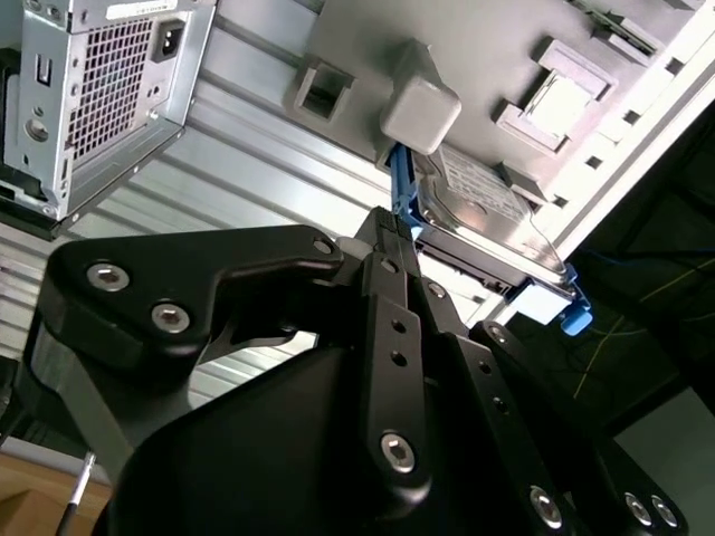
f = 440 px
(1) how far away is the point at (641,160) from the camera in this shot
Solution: It's about 13.7 in away.
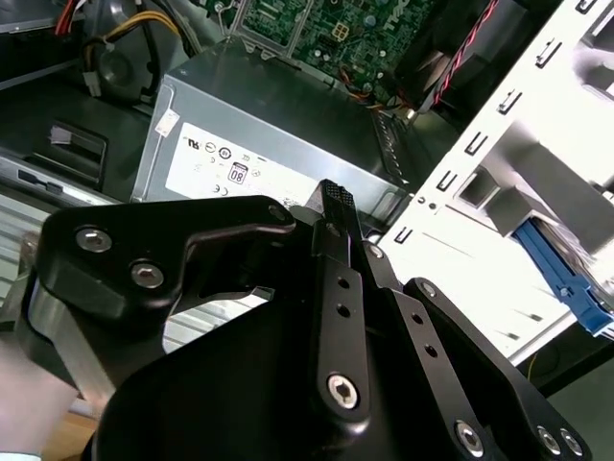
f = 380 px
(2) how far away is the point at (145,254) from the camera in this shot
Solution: It's about 3.0 in away.
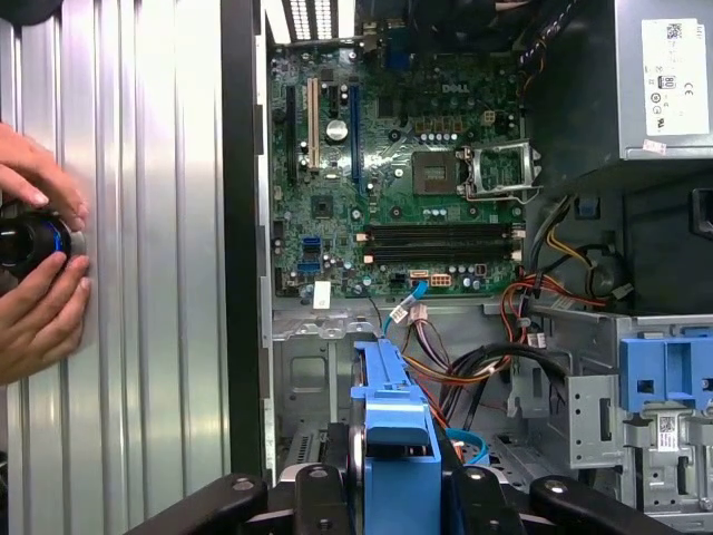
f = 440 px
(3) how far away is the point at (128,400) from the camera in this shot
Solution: It's about 17.2 in away.
